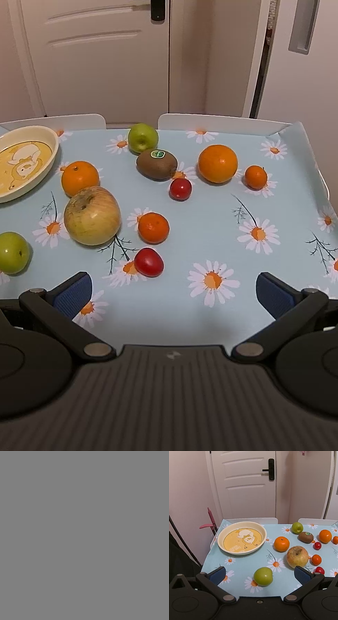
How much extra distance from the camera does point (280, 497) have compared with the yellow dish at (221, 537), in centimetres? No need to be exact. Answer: Roughly 83 cm
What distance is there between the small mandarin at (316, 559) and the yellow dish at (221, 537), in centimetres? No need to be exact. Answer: Roughly 38 cm
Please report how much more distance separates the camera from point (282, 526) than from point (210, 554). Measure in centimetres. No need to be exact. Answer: Roughly 13 cm
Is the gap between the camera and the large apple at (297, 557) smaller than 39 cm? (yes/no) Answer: Yes
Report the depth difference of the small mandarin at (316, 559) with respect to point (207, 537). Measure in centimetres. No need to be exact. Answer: Roughly -90 cm
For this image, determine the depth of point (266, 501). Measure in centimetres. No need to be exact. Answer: Roughly 134 cm
